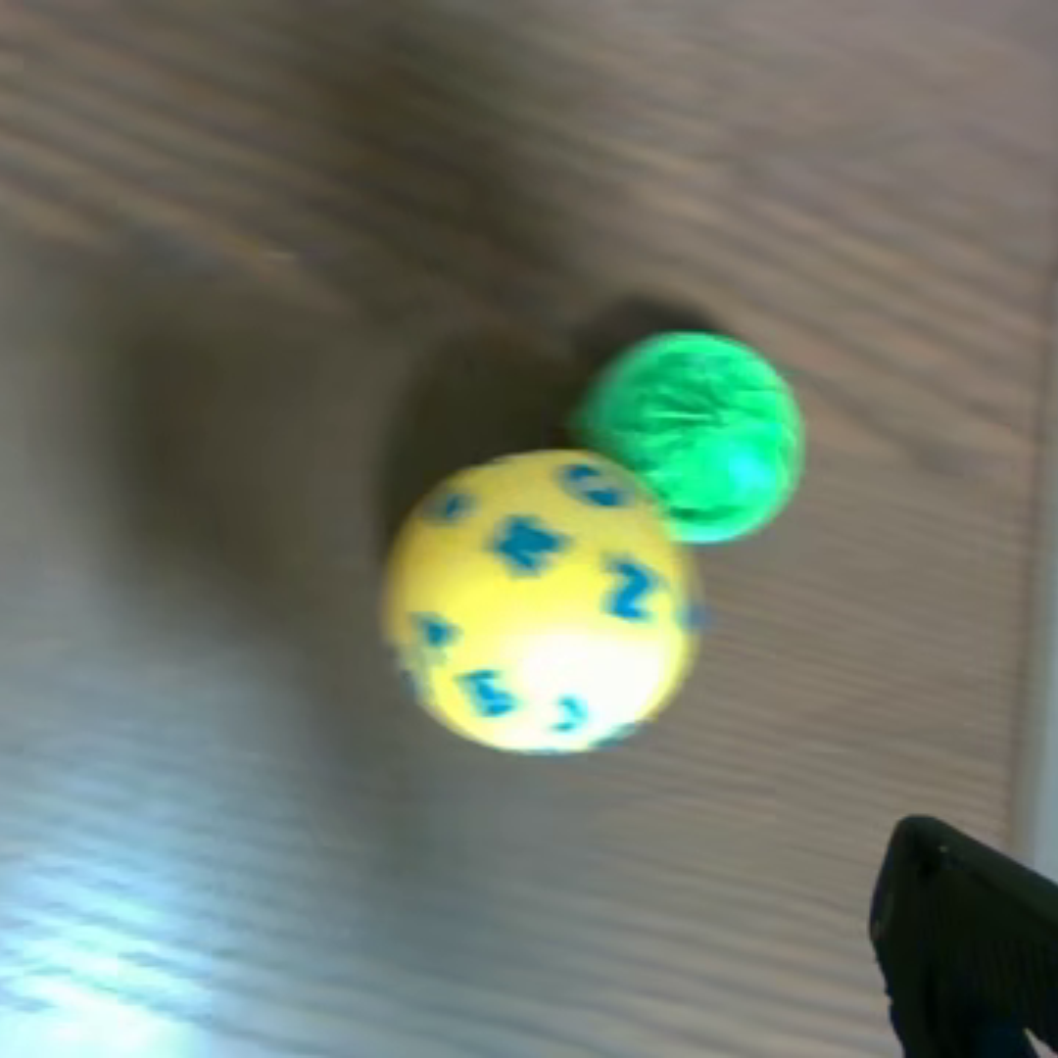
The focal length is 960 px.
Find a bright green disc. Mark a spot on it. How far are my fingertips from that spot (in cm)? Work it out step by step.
Where the fingertips would meet: at (397, 869), depth ≈ 9.5 cm
Bright green disc: at (689, 409), depth ≈ 22.8 cm
Ahead = object depth - fingertip depth = 22.8 - 9.5 = 13.3 cm
Right of the fingertips ≈ 6.8 cm
Down from the fingertips ≈ -6.3 cm
Total distance = √(ahead² + right² + down²) = √(13.3² + 6.8² + (-6.3)²) = 16.2 cm
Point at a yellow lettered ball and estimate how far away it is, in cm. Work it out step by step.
Location: (548, 615)
Edge pixels: (467, 471), (615, 739)
Size in pixels = √((615 - 467)² + (739 - 471)²) = 306 px
True size ≈ 6.3 cm
Distance = focal length × true size / size in pixels = 960 × 6.3 / 306 = 19.8 cm
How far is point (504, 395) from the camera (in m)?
0.25
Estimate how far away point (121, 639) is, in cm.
22.9
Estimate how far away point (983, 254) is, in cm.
27.8
